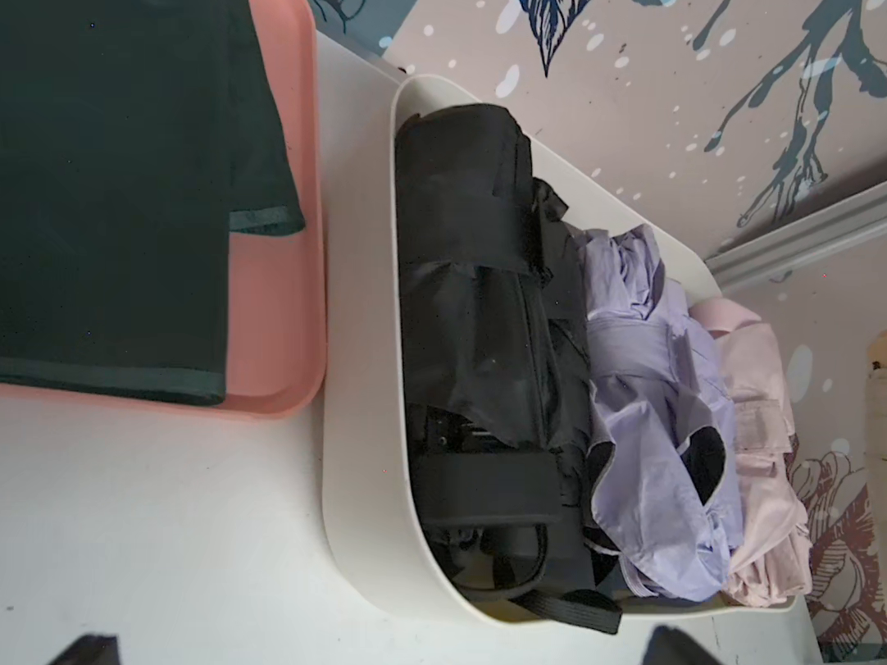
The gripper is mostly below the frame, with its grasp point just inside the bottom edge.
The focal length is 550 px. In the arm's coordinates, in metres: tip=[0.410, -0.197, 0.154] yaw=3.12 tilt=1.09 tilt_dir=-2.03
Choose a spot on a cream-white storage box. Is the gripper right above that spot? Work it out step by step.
Cream-white storage box: pixel (357, 457)
Spot straight below the gripper: (131, 648)
Gap right in the picture ≈ 0.064 m
Gap up in the picture ≈ 0.065 m
Picture right, in the arm's axes = (cos(yaw), sin(yaw)) = (cos(3.12), sin(3.12)) = (-1.000, 0.022)
Picture up, in the arm's axes = (-sin(yaw), cos(yaw)) = (-0.022, -1.000)
Move = gap right × picture right + gap up × picture up = 0.064 × (-1.000, 0.022) + 0.065 × (-0.022, -1.000) = (-0.065, -0.064) m
Target = tip + move = (0.410, -0.197) + (-0.065, -0.064) = (0.345, -0.261) m
Distance to move = √((-0.065)² + (-0.064)²) = 0.091 m
Lined up (within 0.02 m)? 0.091 ≥ 0.02, so no
